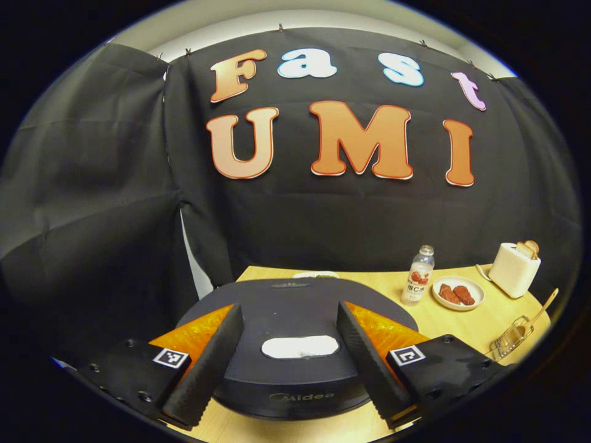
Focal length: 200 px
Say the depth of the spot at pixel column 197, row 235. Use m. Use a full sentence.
Along the camera's viewing axis, the spot at pixel column 197, row 235 is 0.889 m out.
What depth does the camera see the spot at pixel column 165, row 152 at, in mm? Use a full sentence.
Along the camera's viewing axis, the spot at pixel column 165, row 152 is 723 mm out.
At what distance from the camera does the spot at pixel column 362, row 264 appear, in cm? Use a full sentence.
The spot at pixel column 362, row 264 sits 70.3 cm from the camera.
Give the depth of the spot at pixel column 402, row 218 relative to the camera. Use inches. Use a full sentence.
Looking through the camera, the spot at pixel column 402, row 218 is about 24.2 in away.
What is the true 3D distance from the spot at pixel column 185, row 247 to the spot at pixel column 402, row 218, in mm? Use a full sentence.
Going straight from the spot at pixel column 185, row 247 to the spot at pixel column 402, row 218 covers 979 mm.
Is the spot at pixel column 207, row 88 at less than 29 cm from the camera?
No
